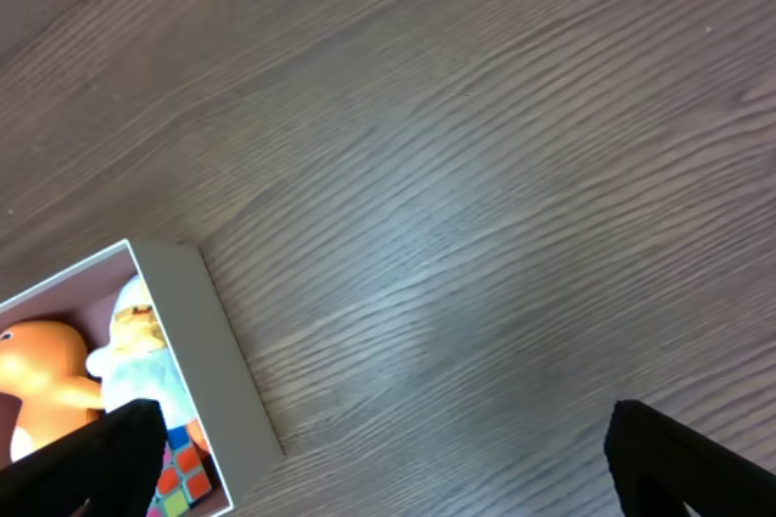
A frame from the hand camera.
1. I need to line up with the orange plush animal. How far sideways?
Left: 10.7 inches
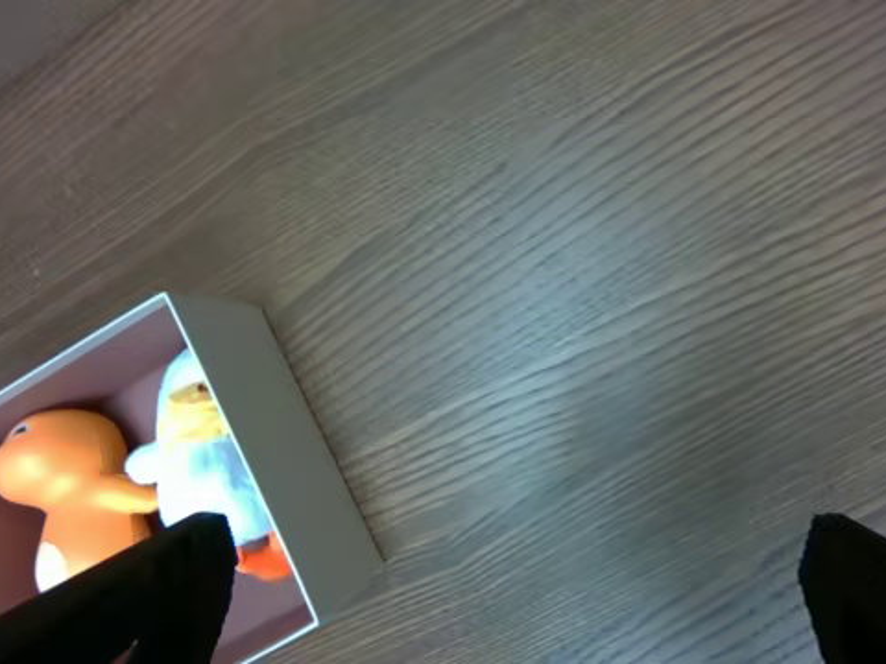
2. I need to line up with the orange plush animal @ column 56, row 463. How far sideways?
Left: 10.8 inches
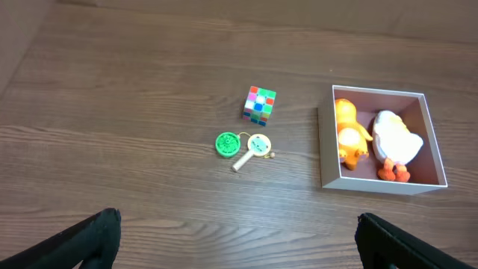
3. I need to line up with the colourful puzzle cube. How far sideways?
Right: 1.8 inches
